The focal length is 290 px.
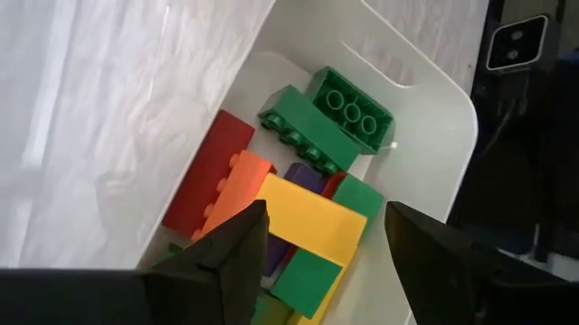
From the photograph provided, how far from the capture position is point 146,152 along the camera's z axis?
0.177 metres

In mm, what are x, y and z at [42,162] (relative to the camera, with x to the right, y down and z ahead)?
(-135, -2, 157)

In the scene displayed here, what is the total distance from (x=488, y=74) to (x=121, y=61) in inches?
12.36

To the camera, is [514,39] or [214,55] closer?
[214,55]

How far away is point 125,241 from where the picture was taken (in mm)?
174

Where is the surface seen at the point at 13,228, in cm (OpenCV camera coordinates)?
(-14.7, 3.3, 15.3)

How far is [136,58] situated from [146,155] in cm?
5.8

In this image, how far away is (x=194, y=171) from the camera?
17.4 centimetres

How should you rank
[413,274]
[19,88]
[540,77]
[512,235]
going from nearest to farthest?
[413,274] < [19,88] < [540,77] < [512,235]

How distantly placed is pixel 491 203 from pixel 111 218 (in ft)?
2.357

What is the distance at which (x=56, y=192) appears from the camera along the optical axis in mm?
160

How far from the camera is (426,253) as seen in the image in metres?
0.076

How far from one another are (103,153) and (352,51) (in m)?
0.161

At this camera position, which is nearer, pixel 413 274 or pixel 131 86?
pixel 413 274

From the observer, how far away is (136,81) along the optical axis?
173 mm

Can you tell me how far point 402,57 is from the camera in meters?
0.165

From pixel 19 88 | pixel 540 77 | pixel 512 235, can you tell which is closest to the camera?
pixel 19 88

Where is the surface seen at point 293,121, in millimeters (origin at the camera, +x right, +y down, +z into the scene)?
(1, -27, 178)

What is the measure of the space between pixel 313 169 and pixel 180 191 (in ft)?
0.307

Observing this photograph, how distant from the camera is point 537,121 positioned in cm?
66.7

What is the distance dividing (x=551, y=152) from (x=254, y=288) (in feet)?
2.602

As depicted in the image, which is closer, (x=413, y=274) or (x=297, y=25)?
(x=413, y=274)

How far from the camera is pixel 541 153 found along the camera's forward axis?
2.115 feet
